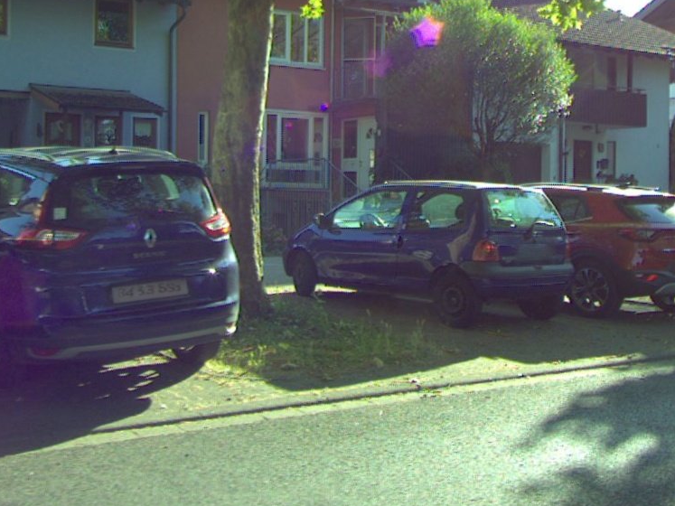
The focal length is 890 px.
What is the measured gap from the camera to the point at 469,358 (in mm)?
7789

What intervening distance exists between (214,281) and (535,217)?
4656mm

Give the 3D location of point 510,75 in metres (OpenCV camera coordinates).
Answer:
(3.85, -3.88, 20.81)

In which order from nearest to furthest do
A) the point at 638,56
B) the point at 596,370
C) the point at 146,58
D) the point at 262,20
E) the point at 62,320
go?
1. the point at 62,320
2. the point at 596,370
3. the point at 262,20
4. the point at 146,58
5. the point at 638,56

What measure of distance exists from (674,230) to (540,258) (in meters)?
2.02

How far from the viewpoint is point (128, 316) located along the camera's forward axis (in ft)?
18.7

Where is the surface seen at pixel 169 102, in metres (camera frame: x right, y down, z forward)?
(-4.34, -3.72, 22.47)

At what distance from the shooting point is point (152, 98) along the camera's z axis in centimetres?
2209

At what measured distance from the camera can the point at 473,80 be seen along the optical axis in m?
20.6

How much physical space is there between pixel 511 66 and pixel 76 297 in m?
17.4

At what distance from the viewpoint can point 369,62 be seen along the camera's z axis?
84.4 ft

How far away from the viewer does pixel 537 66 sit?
73.0ft

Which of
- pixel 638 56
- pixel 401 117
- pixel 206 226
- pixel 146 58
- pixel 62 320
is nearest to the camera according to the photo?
pixel 62 320

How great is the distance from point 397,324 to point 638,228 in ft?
10.8

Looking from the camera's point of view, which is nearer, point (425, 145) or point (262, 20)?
point (262, 20)

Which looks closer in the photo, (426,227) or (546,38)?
(426,227)

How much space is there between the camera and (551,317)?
1019cm

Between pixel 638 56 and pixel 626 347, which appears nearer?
pixel 626 347

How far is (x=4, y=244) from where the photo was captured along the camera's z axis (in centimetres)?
561

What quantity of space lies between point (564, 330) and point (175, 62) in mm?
15534

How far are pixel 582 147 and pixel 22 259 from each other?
1073 inches

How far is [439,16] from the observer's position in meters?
21.7

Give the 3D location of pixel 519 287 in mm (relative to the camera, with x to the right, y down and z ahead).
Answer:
(1790, 326, 9491)
